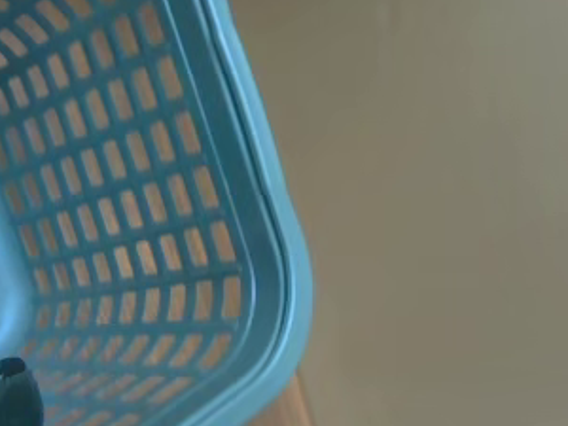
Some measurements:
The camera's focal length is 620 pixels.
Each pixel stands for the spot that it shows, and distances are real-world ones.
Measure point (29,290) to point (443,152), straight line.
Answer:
37.8 centimetres
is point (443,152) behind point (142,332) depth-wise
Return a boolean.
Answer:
True
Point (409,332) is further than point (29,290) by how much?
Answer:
16.2 centimetres
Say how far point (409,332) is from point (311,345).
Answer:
14.0 centimetres
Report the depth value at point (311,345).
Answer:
75.1 centimetres
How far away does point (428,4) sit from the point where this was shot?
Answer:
56.3 centimetres
